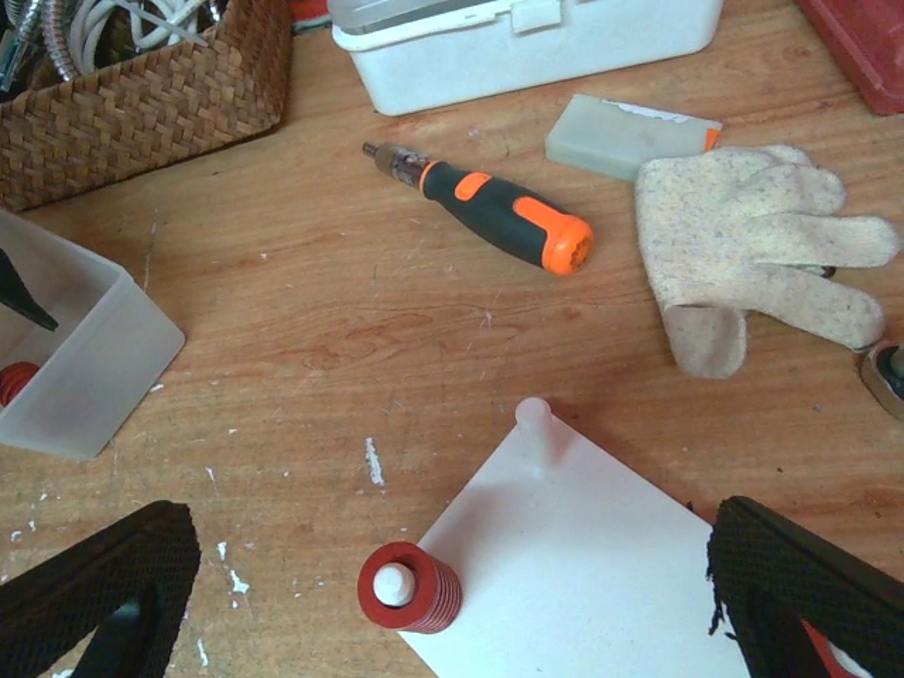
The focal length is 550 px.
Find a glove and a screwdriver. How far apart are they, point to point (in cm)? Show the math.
Glove: at (732, 219), depth ~ 29.4 cm
Screwdriver: at (516, 219), depth ~ 30.6 cm
Gap across the image ~ 11.5 cm
Depth gap = 30.6 - 29.4 = 1.2 cm
Straight-line distance = sqrt(gap across the image**2 + depth gap**2) = sqrt(11.5**2 + 1.2**2) = 11.6 cm
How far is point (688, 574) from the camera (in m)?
0.223
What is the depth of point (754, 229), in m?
0.286
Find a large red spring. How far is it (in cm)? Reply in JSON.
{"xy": [434, 603], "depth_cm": 19.3}
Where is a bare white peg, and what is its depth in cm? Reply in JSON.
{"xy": [531, 413], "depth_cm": 20.7}
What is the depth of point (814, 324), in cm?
26.9
